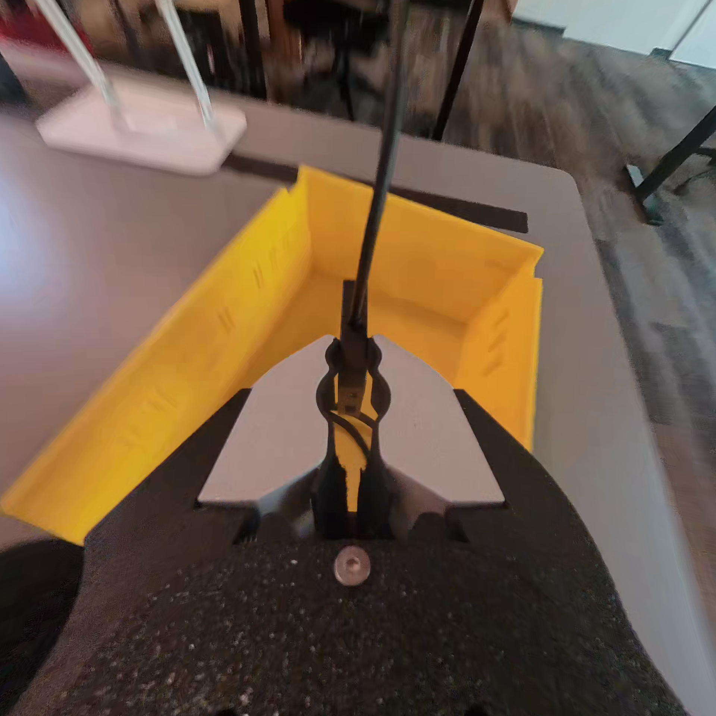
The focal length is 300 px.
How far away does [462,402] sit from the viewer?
91mm

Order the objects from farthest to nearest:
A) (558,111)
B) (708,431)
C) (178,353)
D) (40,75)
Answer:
(558,111), (708,431), (40,75), (178,353)

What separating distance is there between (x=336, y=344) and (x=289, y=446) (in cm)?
5.2

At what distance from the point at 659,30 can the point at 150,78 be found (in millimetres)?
4927

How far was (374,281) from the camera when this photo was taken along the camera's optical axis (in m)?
0.322

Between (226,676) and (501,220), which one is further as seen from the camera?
(501,220)

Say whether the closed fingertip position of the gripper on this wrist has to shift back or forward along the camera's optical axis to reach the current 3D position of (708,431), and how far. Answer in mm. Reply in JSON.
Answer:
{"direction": "forward", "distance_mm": 977}

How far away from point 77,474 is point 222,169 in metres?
0.403

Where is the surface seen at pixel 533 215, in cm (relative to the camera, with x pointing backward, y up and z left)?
(-43.3, 20.5, -25.2)

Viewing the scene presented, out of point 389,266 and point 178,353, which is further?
point 389,266

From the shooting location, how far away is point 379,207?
97 millimetres

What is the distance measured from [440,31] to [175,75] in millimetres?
2507

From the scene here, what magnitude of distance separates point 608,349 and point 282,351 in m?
0.353

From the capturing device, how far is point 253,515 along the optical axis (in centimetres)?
6.2

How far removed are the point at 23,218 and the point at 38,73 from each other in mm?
337

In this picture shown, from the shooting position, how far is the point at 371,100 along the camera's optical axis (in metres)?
1.927

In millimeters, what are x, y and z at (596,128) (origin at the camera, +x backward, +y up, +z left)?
(-2178, 1662, -1732)

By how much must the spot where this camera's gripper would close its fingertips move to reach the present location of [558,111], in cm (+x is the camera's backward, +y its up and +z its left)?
(-210.0, 183.6, -150.3)

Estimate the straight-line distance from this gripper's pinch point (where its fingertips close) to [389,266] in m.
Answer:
0.178

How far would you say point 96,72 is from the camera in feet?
1.309

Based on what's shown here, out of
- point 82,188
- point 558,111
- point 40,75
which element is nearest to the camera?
point 82,188

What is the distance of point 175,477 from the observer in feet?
0.222

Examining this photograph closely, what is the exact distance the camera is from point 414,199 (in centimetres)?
42.0

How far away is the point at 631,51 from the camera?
3080 millimetres

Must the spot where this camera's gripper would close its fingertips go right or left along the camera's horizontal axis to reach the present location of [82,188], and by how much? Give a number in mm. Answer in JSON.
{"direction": "left", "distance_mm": 322}

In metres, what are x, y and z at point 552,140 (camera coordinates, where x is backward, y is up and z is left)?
(-2.021, 1.461, -1.308)

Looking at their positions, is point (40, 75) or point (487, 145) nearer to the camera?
point (40, 75)
